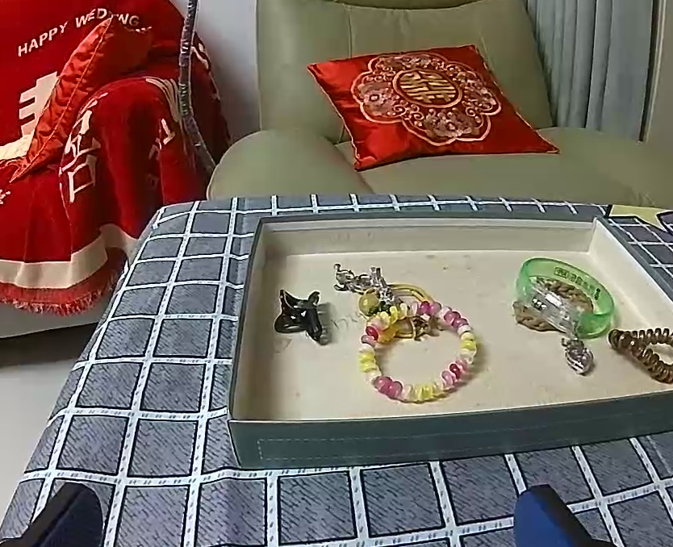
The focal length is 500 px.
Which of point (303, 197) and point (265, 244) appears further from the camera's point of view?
point (303, 197)

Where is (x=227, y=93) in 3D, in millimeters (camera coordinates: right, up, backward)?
(-363, 630, -1621)

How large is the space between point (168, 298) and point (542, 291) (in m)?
0.257

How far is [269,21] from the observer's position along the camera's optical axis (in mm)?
1157

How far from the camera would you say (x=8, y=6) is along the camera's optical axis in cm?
112.9

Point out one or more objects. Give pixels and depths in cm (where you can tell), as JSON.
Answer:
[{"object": "green bangle", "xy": [567, 294]}, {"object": "grey-green tray", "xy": [480, 433], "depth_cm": 21.5}, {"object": "red-covered sofa", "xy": [17, 212], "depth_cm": 83.3}, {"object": "brown spiral hair tie", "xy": [650, 353]}]

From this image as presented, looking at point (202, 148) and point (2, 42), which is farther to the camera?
point (2, 42)

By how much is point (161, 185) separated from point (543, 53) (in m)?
1.153

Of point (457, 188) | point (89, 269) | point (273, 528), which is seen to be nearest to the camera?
point (273, 528)

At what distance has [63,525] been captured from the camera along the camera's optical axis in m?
0.075

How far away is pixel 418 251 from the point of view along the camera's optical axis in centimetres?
39.9

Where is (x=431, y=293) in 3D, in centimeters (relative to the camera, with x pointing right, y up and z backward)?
(6.6, -1.3, -34.4)

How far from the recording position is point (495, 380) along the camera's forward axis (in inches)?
10.58

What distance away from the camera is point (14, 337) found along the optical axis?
1.176 meters

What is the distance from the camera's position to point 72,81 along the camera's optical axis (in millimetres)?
877

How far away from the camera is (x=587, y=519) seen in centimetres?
18.9

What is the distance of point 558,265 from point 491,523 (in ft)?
0.705

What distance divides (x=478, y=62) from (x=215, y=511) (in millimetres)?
1159
